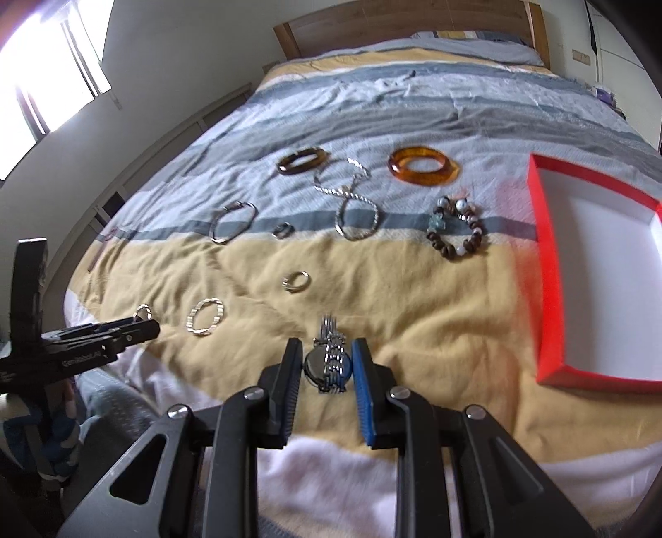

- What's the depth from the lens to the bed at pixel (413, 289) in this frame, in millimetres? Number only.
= 168
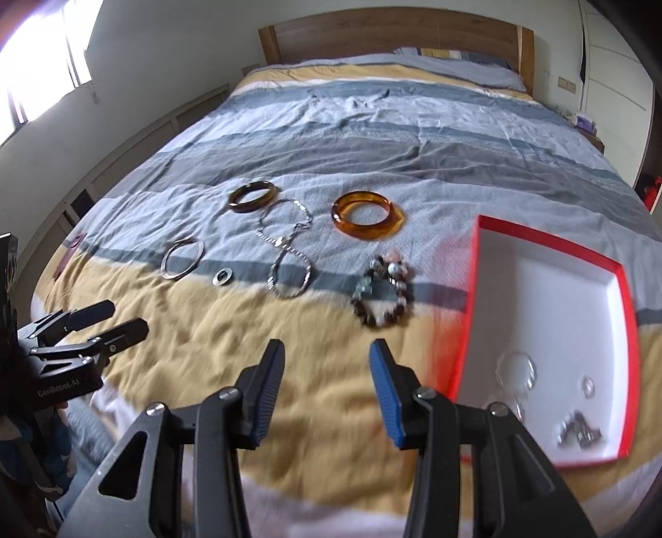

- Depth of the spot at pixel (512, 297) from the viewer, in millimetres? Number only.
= 189
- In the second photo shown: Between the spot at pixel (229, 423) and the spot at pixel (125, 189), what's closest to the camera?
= spot at pixel (229, 423)
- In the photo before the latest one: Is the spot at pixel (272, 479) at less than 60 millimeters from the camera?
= nope
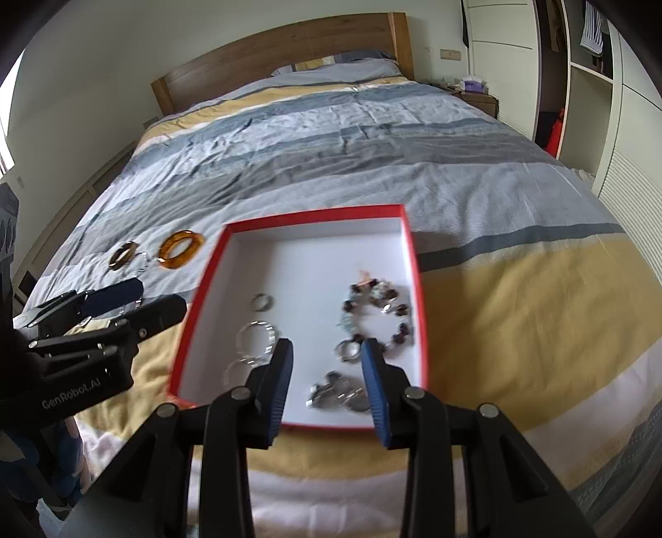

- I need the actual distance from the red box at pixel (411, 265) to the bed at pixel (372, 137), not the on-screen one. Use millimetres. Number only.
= 387
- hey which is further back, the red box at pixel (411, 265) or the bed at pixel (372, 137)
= bed
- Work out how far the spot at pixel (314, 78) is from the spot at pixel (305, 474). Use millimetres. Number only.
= 1576
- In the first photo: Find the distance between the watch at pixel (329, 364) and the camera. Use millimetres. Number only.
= 107
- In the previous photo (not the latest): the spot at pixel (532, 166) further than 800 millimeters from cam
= nope
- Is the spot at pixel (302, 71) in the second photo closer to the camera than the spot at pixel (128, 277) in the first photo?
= nope
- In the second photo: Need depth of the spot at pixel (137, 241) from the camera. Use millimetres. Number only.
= 341
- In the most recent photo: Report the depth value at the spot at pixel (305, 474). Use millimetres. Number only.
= 140
